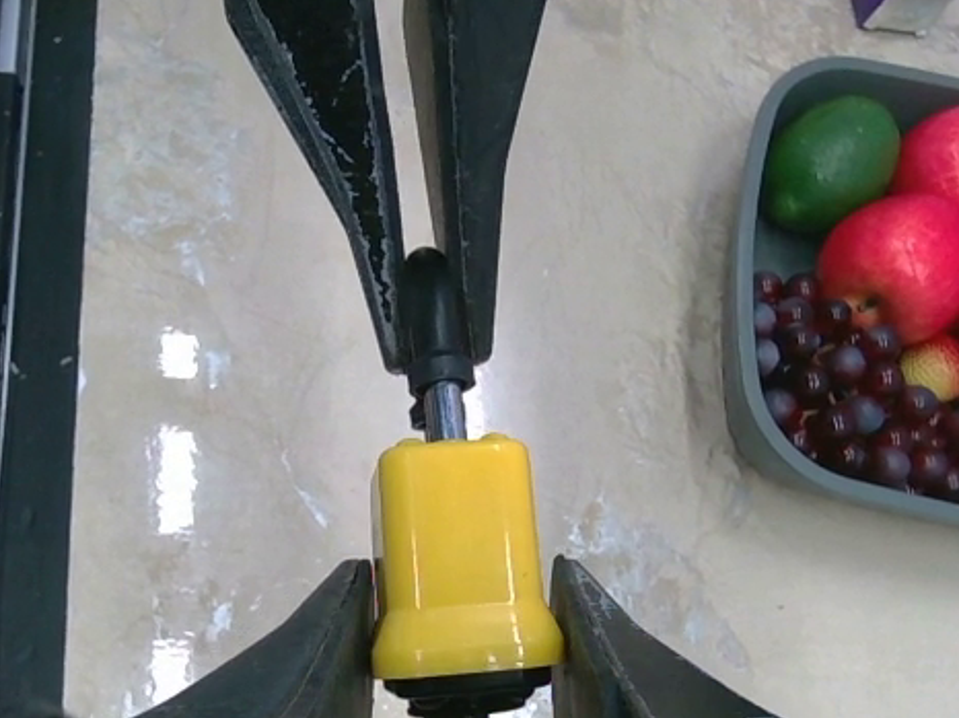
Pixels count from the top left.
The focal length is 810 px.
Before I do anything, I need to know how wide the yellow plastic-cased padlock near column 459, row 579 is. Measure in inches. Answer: ~0.9 in.
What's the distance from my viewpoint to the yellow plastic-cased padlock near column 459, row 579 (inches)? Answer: ~4.6 in.
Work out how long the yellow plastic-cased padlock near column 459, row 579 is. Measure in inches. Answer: ~1.3 in.
